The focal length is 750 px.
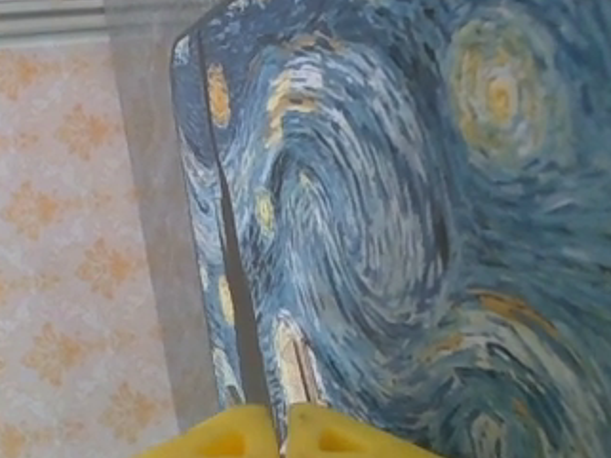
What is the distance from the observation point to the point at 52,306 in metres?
0.721

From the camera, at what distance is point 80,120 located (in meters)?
0.748

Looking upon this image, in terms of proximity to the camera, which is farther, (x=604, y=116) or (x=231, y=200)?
(x=231, y=200)

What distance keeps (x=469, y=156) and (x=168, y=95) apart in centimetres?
44.8

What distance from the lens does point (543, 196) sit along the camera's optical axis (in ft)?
0.241

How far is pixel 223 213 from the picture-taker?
15.1cm

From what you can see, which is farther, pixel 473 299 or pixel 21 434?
pixel 21 434

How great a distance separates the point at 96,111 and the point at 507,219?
724mm

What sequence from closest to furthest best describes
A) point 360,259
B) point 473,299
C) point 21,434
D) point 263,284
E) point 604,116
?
1. point 604,116
2. point 473,299
3. point 360,259
4. point 263,284
5. point 21,434

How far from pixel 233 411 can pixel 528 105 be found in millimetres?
47

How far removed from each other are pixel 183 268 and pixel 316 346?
438 mm

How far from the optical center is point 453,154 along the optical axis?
8.5 cm

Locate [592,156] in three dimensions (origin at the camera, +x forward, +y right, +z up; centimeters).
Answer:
(6.7, 2.6, 0.7)

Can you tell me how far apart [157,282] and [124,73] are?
0.189 m

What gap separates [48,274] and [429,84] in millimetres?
692

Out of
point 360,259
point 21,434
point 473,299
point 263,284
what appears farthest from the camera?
point 21,434

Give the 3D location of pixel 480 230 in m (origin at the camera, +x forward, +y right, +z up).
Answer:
(0.083, 0.019, 0.000)

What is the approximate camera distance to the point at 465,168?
8.4 cm

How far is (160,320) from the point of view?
669mm

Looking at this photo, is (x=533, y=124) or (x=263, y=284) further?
(x=263, y=284)

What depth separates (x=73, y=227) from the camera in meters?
0.735

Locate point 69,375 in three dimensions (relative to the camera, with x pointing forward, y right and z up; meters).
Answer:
(0.720, -0.226, -0.139)

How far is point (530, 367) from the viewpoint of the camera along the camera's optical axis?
0.079 m
